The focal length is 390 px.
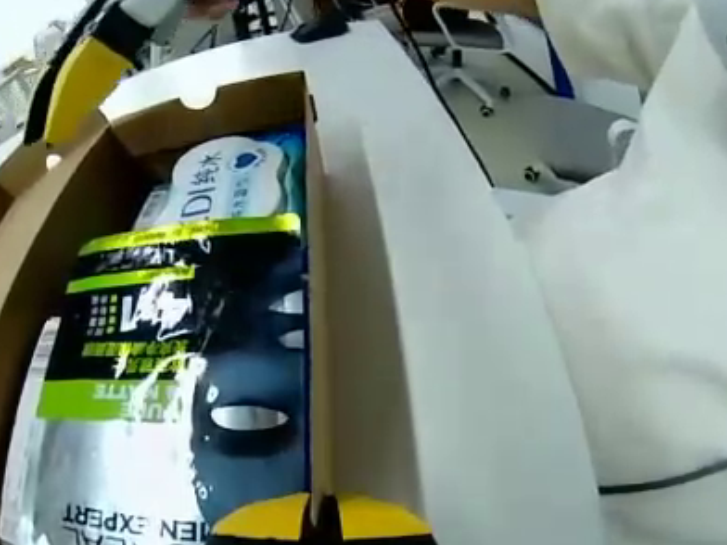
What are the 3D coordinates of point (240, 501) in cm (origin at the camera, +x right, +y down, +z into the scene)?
(-3.9, 7.4, 10.7)

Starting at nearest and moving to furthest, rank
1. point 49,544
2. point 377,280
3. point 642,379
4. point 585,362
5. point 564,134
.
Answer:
point 49,544, point 642,379, point 585,362, point 377,280, point 564,134

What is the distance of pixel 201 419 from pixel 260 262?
0.073m

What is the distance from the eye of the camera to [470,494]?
0.159 m

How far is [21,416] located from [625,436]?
0.994 ft

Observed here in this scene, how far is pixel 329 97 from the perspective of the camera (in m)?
0.411

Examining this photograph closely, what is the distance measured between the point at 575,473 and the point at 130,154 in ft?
1.185

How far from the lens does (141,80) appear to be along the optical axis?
0.589 meters

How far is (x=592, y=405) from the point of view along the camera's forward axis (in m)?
0.181

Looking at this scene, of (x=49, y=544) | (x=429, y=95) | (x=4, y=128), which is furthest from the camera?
(x=4, y=128)

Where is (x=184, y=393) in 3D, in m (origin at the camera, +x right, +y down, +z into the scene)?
(-0.066, 0.044, 0.129)

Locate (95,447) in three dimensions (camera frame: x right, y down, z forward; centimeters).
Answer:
(-10.1, 6.4, 11.2)

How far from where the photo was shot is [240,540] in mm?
74

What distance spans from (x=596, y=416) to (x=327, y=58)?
53.2 cm

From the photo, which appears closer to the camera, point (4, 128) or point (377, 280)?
point (377, 280)

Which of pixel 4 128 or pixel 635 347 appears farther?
pixel 4 128

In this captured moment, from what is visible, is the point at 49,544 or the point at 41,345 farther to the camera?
the point at 41,345

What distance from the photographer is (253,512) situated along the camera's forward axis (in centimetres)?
8.9

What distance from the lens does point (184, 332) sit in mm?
145

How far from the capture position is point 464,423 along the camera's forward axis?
0.182m

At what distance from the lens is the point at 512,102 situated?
187.8cm

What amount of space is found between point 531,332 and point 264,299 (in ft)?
0.497

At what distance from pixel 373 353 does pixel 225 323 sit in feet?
0.293
